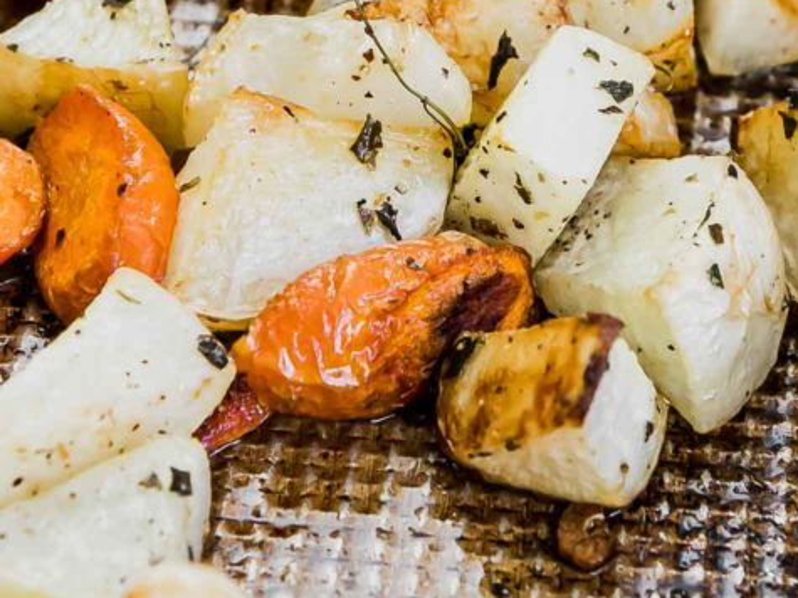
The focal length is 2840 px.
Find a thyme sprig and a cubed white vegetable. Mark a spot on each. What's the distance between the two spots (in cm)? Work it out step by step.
Thyme sprig: pixel (383, 52), depth ≈ 34.4 cm
Cubed white vegetable: pixel (293, 200), depth ≈ 33.8 cm
Offset in the image plane ≈ 2.1 cm
Depth offset = 34.4 - 33.8 = 0.6 cm
Straight-line distance = √(offset in the image plane² + depth offset²) = √(2.1² + 0.6²) = 2.2 cm
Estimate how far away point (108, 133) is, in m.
0.34
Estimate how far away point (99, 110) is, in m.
0.34
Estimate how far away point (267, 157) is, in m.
0.34
